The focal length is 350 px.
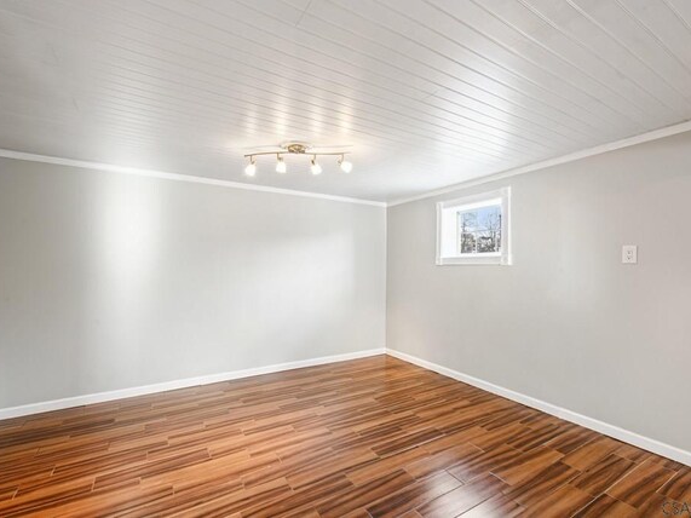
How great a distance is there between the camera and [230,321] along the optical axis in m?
4.00

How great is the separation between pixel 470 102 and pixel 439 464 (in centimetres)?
229

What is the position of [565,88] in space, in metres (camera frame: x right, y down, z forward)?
(1.20, -0.92, 1.86)

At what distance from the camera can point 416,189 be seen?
4335 mm

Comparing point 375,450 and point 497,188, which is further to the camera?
point 497,188

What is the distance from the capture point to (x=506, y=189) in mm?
3476

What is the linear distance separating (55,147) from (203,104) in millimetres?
1714

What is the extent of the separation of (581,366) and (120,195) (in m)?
4.47

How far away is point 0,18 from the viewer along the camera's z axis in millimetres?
1388

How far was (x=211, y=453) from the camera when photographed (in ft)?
8.00

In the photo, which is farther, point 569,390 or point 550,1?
point 569,390

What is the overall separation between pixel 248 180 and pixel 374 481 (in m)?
3.20

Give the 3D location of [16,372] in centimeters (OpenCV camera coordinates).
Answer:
(-280, 96, 303)

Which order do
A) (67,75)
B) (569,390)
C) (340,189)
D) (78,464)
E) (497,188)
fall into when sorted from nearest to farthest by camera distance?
1. (67,75)
2. (78,464)
3. (569,390)
4. (497,188)
5. (340,189)

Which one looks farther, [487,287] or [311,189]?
[311,189]

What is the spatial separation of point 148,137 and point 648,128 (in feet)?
11.9

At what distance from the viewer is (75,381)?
3255 millimetres

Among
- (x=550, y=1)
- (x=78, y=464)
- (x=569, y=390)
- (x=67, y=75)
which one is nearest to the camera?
(x=550, y=1)

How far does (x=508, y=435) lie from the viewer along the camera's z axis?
2.66 metres

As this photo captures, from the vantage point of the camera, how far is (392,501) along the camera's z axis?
1907mm

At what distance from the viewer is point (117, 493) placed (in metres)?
2.01

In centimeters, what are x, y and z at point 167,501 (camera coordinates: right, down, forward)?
(-97, 133, 193)

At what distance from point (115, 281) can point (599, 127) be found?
14.0ft
